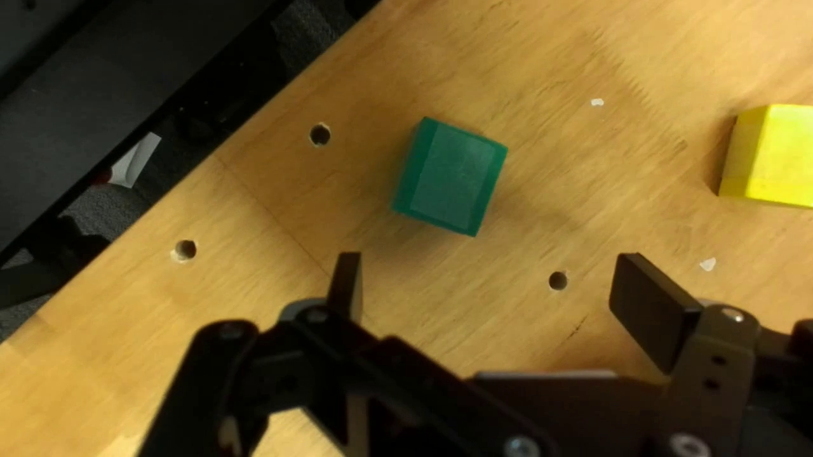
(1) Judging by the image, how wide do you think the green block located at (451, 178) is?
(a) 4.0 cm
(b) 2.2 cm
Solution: a
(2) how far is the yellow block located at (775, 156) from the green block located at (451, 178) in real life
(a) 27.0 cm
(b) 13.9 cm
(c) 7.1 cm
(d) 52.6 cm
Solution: b
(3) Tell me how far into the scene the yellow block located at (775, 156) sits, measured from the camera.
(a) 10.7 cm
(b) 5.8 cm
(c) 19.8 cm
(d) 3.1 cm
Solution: c
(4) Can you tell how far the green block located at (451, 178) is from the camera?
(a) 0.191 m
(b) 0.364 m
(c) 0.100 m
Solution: a
